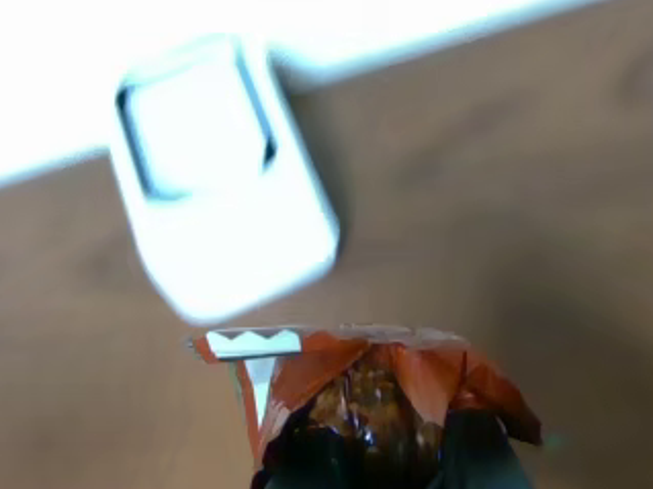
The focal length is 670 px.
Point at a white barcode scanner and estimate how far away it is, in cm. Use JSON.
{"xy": [228, 205], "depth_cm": 32.1}
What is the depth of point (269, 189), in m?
0.32
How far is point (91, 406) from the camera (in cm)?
34.6
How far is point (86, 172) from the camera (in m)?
0.45
